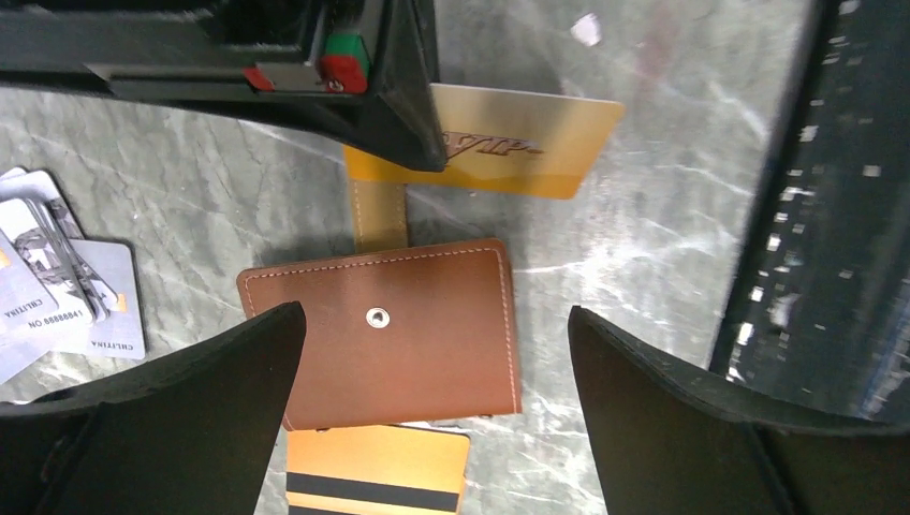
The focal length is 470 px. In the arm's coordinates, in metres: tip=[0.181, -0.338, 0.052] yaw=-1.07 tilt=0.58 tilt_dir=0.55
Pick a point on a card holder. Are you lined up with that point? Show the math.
Card holder: pixel (409, 358)
Going straight down, the gripper lands at: (440, 286)
Gap right in the image ≈ -0.013 m
Gap up in the image ≈ -0.032 m
Image right, in the arm's axes = (cos(yaw), sin(yaw)) = (cos(-1.07), sin(-1.07)) = (0.480, -0.877)
Image up, in the arm's axes = (-sin(yaw), cos(yaw)) = (0.877, 0.480)
Move = gap right × image right + gap up × image up = -0.013 × (0.480, -0.877) + (-0.032) × (0.877, 0.480) = (-0.034, -0.004) m
New position = tip + move = (0.181, -0.338) + (-0.034, -0.004) = (0.147, -0.342) m
Length of the move = √((-0.034)² + (-0.004)²) = 0.034 m
Lined up (within 0.02 m)? 0.034 ≥ 0.02, so no
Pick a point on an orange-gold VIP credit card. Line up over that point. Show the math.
Orange-gold VIP credit card: pixel (373, 469)
Going straight down, the gripper lands at: (440, 286)
Gap right in the image ≈ -0.034 m
Gap up in the image ≈ -0.103 m
Image right, in the arm's axes = (cos(yaw), sin(yaw)) = (cos(-1.07), sin(-1.07)) = (0.480, -0.877)
Image up, in the arm's axes = (-sin(yaw), cos(yaw)) = (0.877, 0.480)
Move = gap right × image right + gap up × image up = -0.034 × (0.480, -0.877) + (-0.103) × (0.877, 0.480) = (-0.107, -0.020) m
New position = tip + move = (0.181, -0.338) + (-0.107, -0.020) = (0.074, -0.358) m
Length of the move = √((-0.107)² + (-0.020)²) = 0.109 m
Lined up before the move (within 0.02 m)? 0.109 ≥ 0.02, so no
